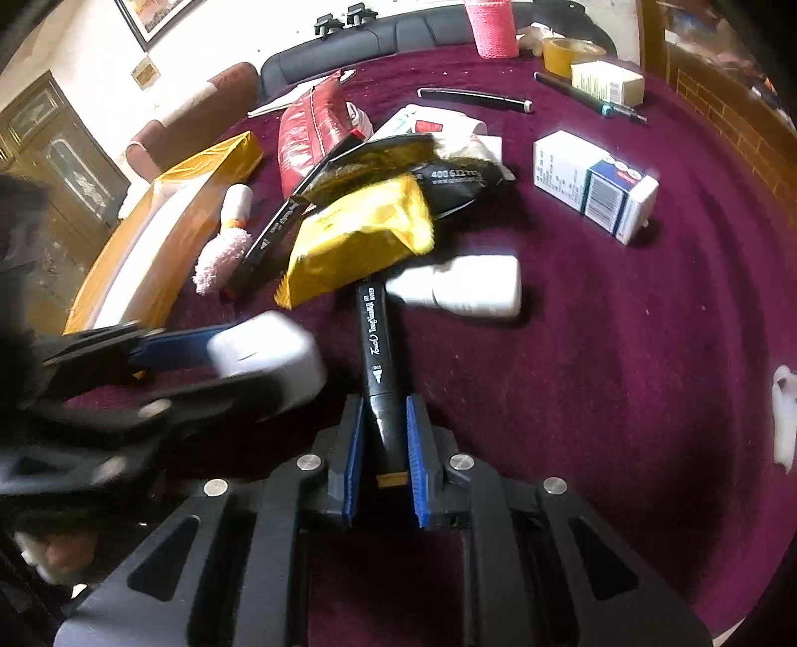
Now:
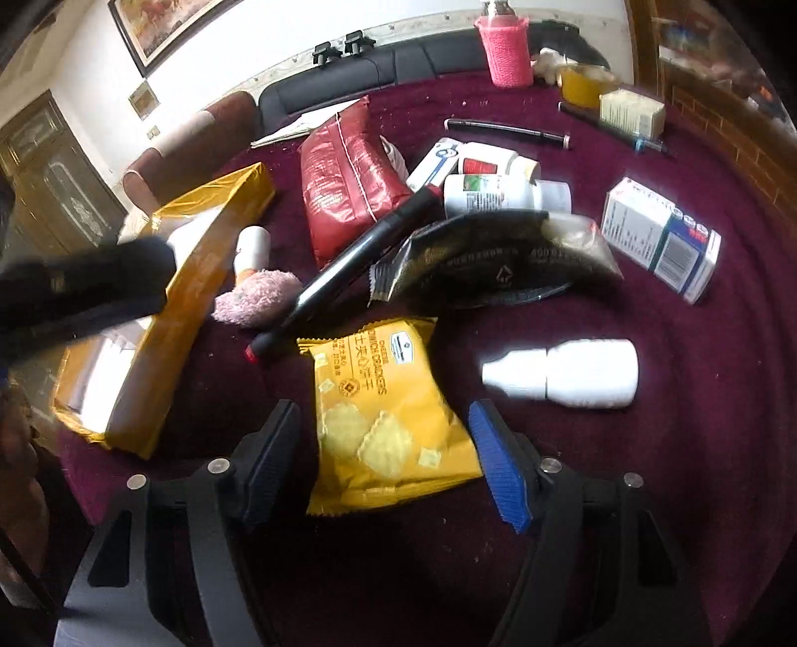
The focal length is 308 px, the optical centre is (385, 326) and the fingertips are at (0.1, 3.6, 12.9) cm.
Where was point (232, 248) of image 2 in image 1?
[221, 203]
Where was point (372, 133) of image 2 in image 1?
[339, 103]
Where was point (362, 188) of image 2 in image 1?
[322, 148]
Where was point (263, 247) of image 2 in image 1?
[245, 201]
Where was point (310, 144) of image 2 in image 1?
[288, 114]
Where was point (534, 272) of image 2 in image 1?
[436, 194]
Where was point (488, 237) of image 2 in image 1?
[392, 162]
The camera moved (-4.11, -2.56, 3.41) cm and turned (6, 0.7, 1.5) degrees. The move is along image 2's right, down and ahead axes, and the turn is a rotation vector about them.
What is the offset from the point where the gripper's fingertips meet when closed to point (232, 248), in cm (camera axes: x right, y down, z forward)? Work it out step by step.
Same point in image 1: (221, 203)
Lens distortion: too large to triangulate
Estimated depth ≈ 26.0 cm
Right of the camera ≈ -14.6 cm
Down from the camera ≈ -7.5 cm
Offset = (right, down, depth) - fingertips = (-14.6, -7.5, 26.0) - (0.1, 3.6, 12.9) = (-14.7, -11.1, 13.1) cm
Would the fingertips close on that exact spot? no
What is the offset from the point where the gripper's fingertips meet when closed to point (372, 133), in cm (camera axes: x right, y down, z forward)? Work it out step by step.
Same point in image 1: (339, 103)
Lens distortion: too large to triangulate
Estimated depth ≈ 21.9 cm
Right of the camera ≈ -1.1 cm
Down from the camera ≈ -16.1 cm
Offset = (right, down, depth) - fingertips = (-1.1, -16.1, 21.9) - (0.1, 3.6, 12.9) = (-1.2, -19.7, 9.0) cm
Would the fingertips close on that exact spot? no
